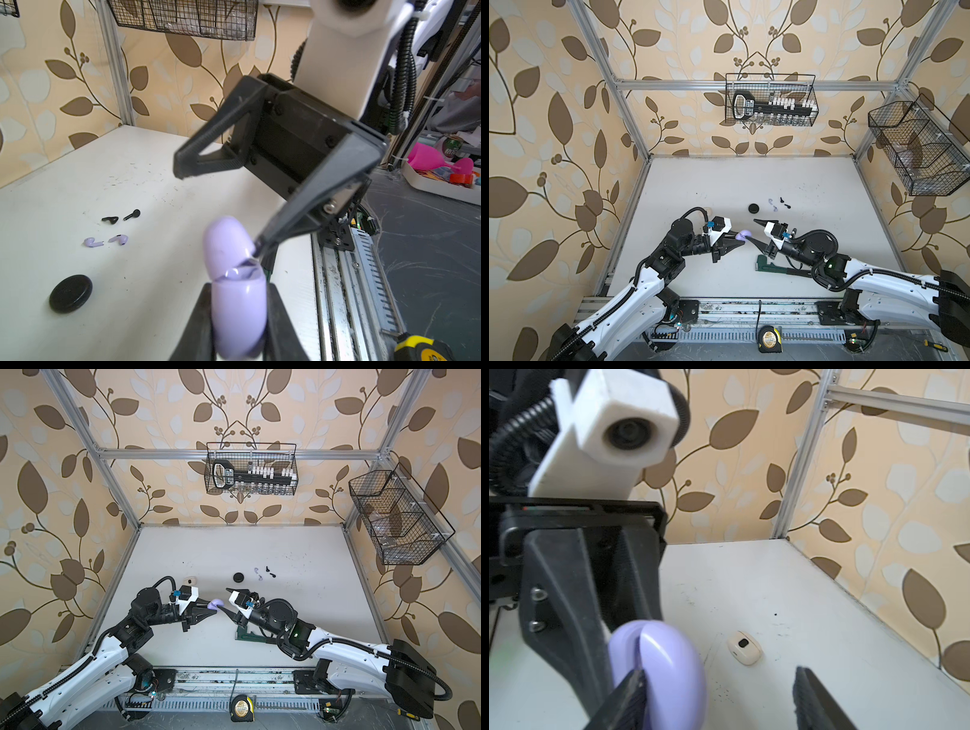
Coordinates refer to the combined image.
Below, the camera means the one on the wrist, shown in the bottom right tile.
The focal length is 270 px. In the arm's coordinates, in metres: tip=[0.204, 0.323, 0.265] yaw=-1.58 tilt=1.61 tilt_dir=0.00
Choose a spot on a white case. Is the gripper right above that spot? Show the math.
White case: at (744, 648)
Where the gripper would land: (703, 728)
Error right in the picture ≈ 0.097 m
Error up in the picture ≈ 0.249 m
Picture right, in the arm's axes = (cos(yaw), sin(yaw)) = (cos(-1.58), sin(-1.58)) = (-0.009, -1.000)
Picture up, in the arm's axes = (-sin(yaw), cos(yaw)) = (1.000, -0.009)
Move = error right × picture right + error up × picture up = 0.097 × (-0.009, -1.000) + 0.249 × (1.000, -0.009) = (0.248, -0.099) m
Target = tip + move = (0.204, 0.323) + (0.248, -0.099) = (0.452, 0.224) m
Distance to move = √(0.248² + (-0.099)²) = 0.267 m
Lined up (within 0.02 m)? 0.267 ≥ 0.02, so no
